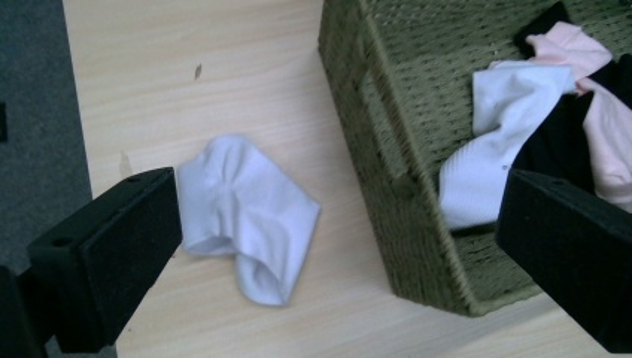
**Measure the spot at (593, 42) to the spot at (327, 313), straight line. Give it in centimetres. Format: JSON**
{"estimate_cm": 39.7}

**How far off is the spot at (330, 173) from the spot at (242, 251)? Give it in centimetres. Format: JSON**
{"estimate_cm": 10.6}

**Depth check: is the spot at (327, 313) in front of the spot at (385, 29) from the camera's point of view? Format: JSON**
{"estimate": true}

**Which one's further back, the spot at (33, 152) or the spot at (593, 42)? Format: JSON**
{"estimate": "spot at (33, 152)"}

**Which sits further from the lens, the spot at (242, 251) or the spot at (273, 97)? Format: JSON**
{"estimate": "spot at (273, 97)"}

